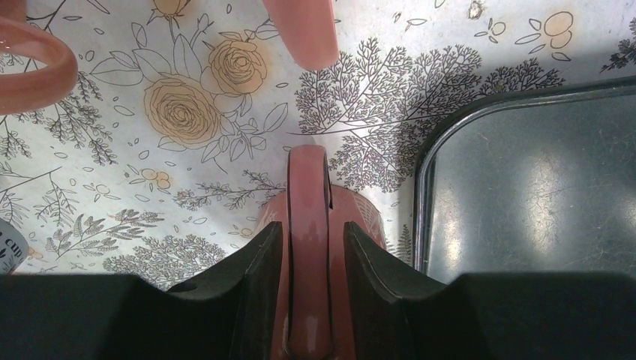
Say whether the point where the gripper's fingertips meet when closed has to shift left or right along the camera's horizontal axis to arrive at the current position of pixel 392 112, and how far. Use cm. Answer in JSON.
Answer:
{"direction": "right", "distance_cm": 3.9}

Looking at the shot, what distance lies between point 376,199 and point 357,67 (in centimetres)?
8.4

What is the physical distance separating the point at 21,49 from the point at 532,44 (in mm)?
209

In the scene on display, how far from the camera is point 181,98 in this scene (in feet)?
0.53

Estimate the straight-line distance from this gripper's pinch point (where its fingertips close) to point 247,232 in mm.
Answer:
91

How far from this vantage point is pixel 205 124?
0.17 meters

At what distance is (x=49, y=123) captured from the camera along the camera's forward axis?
6.84 inches

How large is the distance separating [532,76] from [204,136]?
167 mm

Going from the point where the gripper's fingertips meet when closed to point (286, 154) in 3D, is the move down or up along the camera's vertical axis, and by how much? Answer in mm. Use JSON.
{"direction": "up", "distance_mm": 35}

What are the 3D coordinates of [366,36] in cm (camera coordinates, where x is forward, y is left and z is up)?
(14.1, -2.1, 6.5)

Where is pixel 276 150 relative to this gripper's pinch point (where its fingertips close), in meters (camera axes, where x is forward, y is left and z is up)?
(0.031, 0.022, 0.037)

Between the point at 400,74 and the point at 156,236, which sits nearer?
the point at 400,74

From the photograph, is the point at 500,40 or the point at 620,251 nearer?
the point at 500,40

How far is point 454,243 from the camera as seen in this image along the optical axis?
0.23 meters

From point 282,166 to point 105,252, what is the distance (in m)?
0.17

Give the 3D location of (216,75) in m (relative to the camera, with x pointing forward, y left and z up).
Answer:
(0.154, 0.050, 0.052)

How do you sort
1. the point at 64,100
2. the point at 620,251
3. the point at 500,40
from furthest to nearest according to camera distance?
the point at 620,251 → the point at 64,100 → the point at 500,40

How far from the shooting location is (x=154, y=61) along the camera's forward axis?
0.15 metres

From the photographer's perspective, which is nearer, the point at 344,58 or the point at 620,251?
the point at 344,58

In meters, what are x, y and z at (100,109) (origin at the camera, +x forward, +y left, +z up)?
(0.168, 0.115, 0.039)

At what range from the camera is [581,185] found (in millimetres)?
189

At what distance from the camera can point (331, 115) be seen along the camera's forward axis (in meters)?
0.17

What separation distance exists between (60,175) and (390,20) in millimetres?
209

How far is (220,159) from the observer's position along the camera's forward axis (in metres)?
0.19

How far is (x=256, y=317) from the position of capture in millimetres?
82

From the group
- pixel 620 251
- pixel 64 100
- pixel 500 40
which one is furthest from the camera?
pixel 620 251

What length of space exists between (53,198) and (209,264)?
11.1 centimetres
